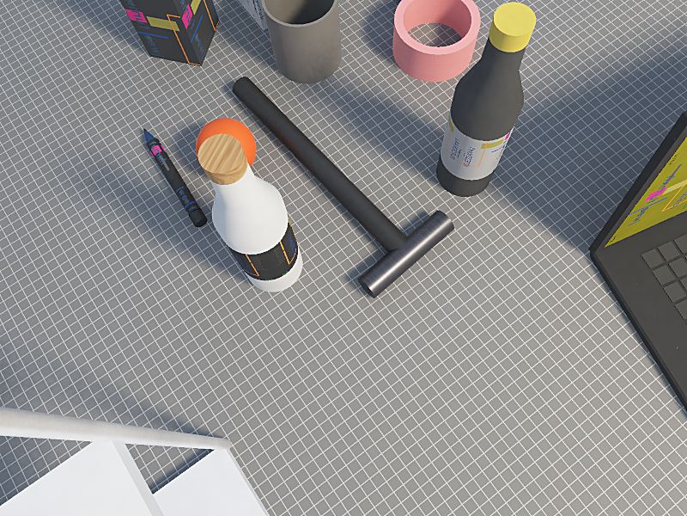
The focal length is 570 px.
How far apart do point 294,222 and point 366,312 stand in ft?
0.412

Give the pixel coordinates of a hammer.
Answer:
(349, 196)

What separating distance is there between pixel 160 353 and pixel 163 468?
0.109m

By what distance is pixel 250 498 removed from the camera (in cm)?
51.0

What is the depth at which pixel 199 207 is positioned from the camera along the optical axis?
61.3cm

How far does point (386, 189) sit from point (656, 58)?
1.173ft

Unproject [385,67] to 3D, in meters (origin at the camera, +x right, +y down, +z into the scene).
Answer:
(0.049, -0.225, 0.675)

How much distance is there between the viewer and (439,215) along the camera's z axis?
0.582 meters

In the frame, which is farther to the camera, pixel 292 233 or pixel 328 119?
pixel 328 119

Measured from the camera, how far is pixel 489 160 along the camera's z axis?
54.3 cm

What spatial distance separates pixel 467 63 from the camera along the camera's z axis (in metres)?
0.663

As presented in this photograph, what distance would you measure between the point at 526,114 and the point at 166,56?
1.410 ft

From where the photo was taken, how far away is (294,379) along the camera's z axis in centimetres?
55.8

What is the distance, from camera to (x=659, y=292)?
22.04 inches

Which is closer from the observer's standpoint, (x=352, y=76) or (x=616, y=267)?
(x=616, y=267)

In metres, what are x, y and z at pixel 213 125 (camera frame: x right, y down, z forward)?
(-0.134, -0.137, 0.587)

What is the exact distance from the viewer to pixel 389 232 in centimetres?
57.8

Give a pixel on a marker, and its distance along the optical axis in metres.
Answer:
[175, 181], 0.619 metres

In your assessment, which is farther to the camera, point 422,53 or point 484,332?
point 422,53

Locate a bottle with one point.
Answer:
[250,216]
